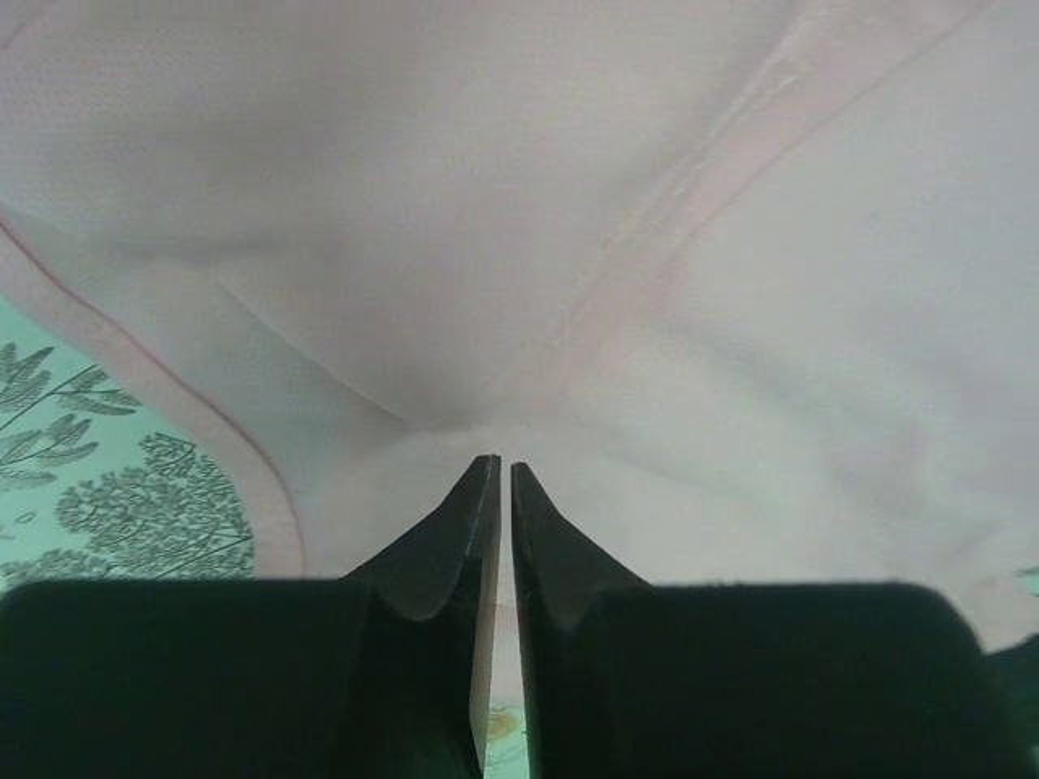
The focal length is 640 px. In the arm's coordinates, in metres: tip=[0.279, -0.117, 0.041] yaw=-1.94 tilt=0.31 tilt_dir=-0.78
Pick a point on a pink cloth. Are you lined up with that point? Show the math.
Pink cloth: at (650, 244)
Where the gripper would land: (489, 406)
Error right in the image ~ 0.038 m
Error up in the image ~ 0.045 m
Image right, in the arm's axes = (cos(yaw), sin(yaw)) = (cos(-1.94), sin(-1.94)) = (-0.361, -0.933)
Image up, in the arm's axes = (-sin(yaw), cos(yaw)) = (0.933, -0.361)
Move = error right * image right + error up * image up = 0.038 * (-0.361, -0.933) + 0.045 * (0.933, -0.361) = (0.028, -0.052) m
Target = tip + move = (0.279, -0.117) + (0.028, -0.052) = (0.307, -0.169) m
Length of the move = sqrt(0.028**2 + (-0.052)**2) = 0.059 m
Lined up (within 0.02 m)? 0.059 >= 0.02, so no
